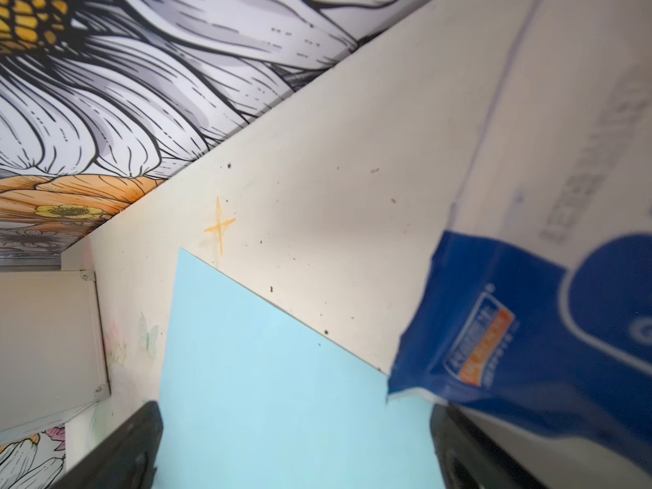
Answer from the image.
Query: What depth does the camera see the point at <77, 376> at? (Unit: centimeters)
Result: approximately 28.7 cm
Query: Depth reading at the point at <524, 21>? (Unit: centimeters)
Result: approximately 9.9 cm
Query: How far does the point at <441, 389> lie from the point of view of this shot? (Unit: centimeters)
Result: approximately 10.4 cm
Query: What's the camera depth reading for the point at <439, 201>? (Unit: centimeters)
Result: approximately 11.0 cm
